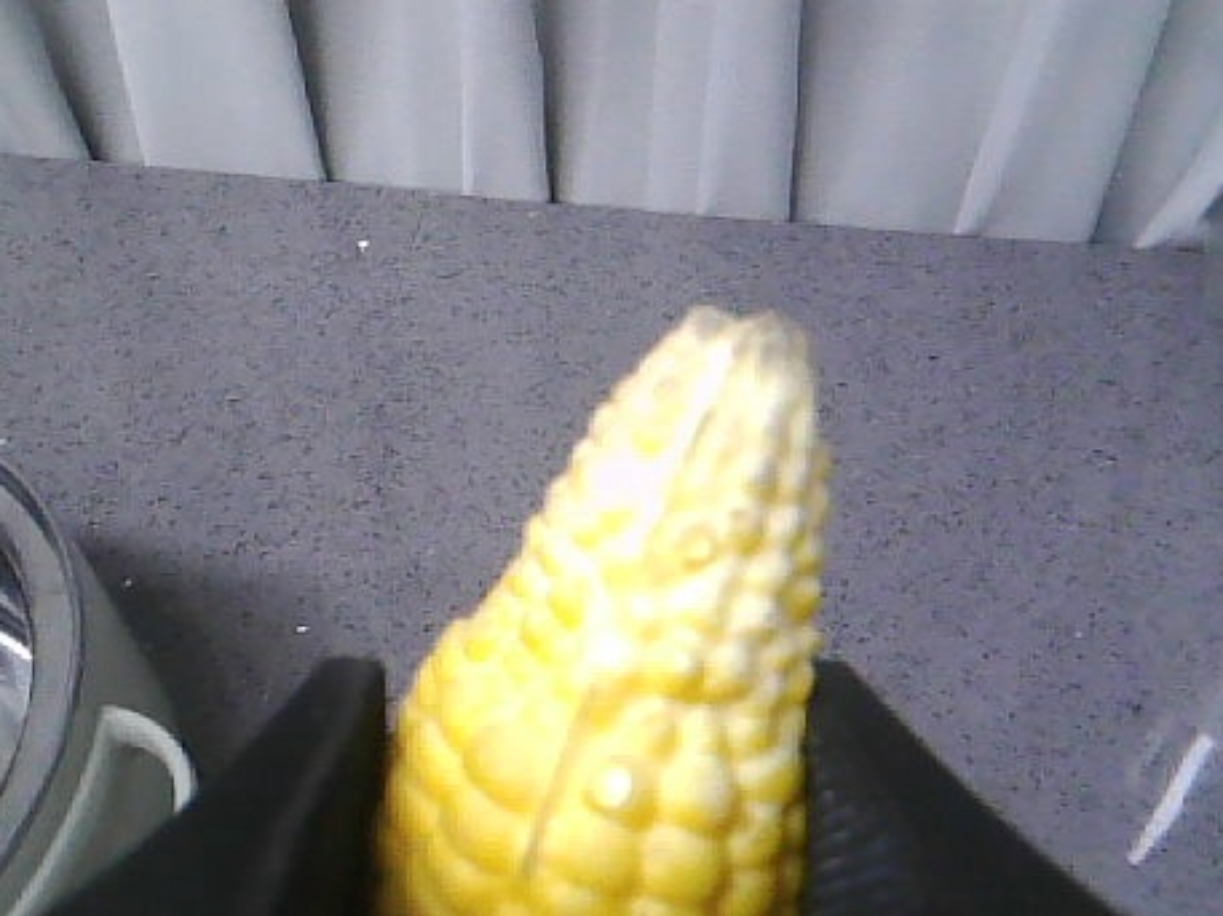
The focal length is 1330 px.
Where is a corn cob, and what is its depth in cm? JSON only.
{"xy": [592, 831], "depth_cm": 9.7}
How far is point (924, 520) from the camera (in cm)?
57.2
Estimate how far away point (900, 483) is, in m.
0.585
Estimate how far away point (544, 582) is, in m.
0.108
